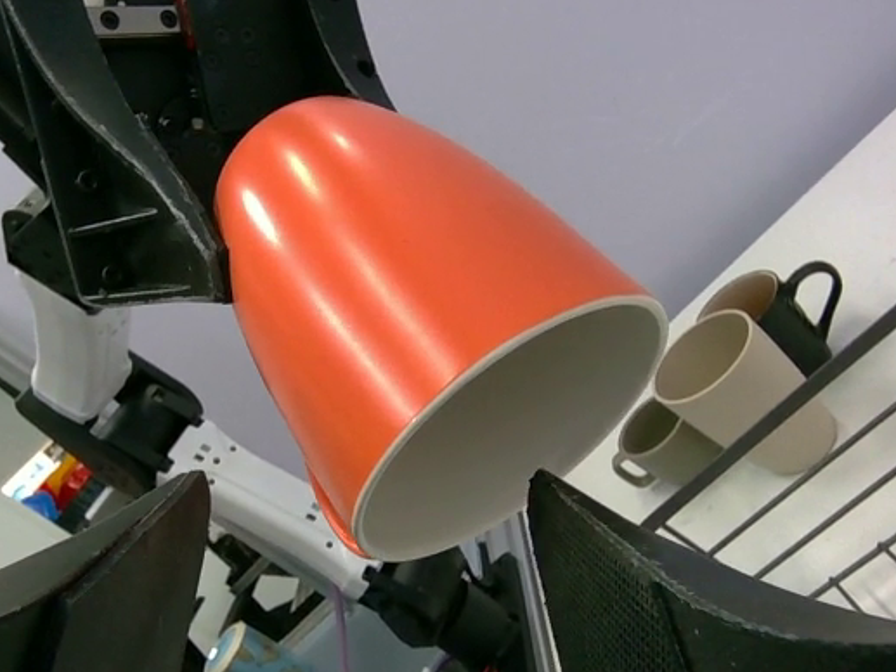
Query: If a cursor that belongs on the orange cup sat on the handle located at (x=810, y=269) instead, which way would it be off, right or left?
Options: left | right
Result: right
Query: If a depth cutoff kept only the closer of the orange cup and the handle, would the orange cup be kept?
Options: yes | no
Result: yes
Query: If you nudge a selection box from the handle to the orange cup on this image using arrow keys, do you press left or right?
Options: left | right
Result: left
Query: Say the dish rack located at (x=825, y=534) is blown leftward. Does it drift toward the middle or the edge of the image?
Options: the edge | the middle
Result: the middle
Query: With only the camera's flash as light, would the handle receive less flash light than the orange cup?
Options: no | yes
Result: yes
